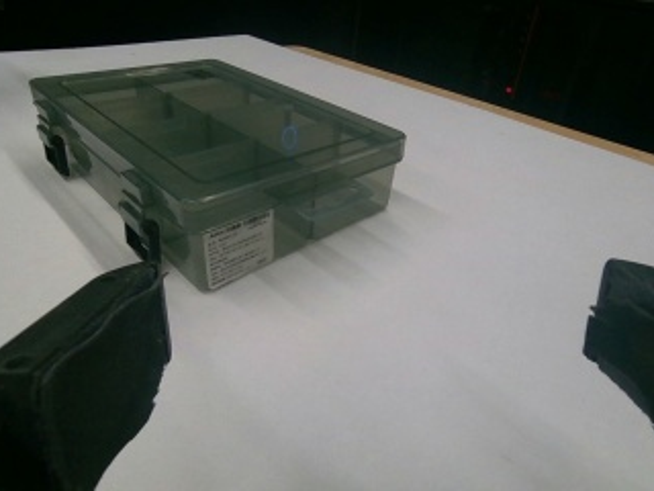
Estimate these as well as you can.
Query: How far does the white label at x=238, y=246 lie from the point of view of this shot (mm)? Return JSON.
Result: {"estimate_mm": 192}
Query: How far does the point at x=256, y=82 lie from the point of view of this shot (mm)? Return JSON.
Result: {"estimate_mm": 320}
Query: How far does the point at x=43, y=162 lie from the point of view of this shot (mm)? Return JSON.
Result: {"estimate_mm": 288}
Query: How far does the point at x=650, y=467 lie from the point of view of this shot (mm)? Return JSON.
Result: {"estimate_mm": 137}
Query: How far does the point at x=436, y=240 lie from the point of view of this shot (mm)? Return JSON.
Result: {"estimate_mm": 244}
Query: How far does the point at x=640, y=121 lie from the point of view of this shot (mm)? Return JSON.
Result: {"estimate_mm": 1427}
